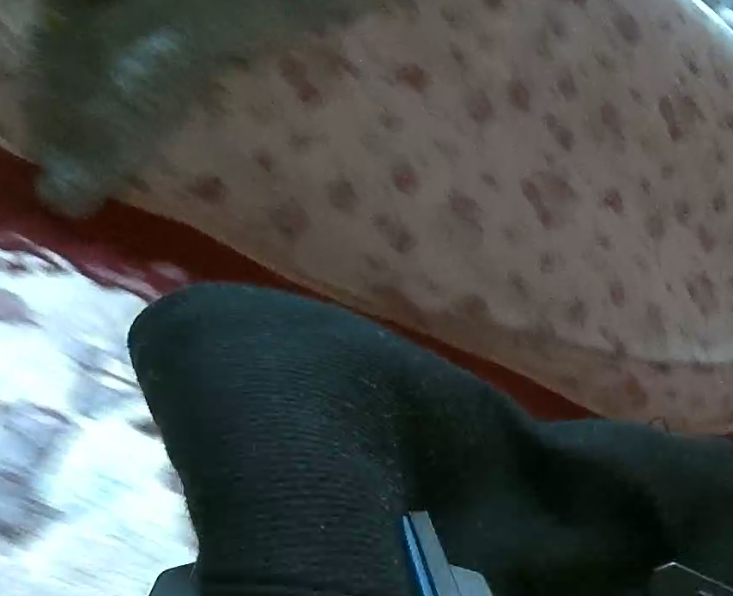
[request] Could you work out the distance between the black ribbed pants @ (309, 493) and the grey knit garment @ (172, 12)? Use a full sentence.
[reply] The estimated distance from the grey knit garment @ (172, 12) to the black ribbed pants @ (309, 493) is 456 mm.
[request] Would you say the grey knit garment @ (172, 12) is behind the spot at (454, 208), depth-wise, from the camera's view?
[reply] no
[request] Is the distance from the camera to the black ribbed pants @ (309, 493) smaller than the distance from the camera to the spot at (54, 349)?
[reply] yes
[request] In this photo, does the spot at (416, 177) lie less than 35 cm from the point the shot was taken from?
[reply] no
